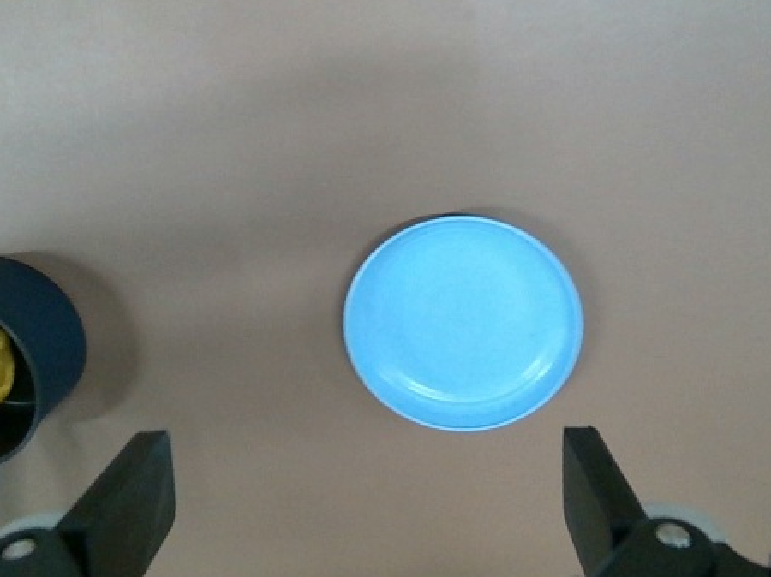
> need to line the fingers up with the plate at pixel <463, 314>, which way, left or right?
right
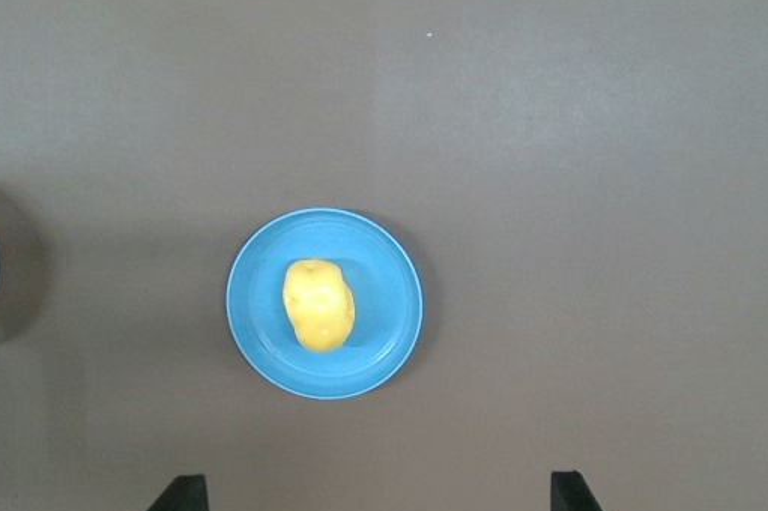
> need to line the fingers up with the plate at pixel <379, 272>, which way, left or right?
left
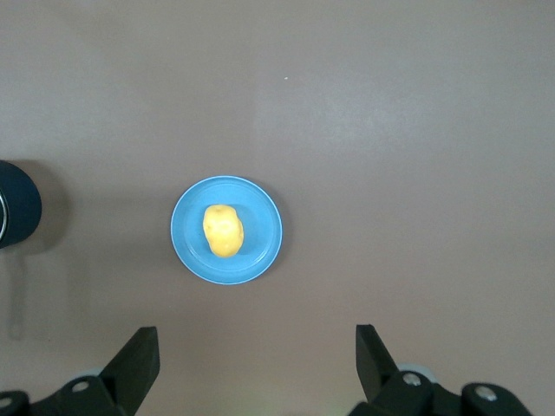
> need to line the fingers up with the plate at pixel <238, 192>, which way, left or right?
left
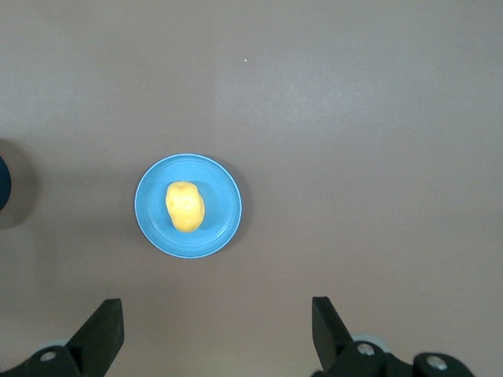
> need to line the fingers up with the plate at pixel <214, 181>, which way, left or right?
left
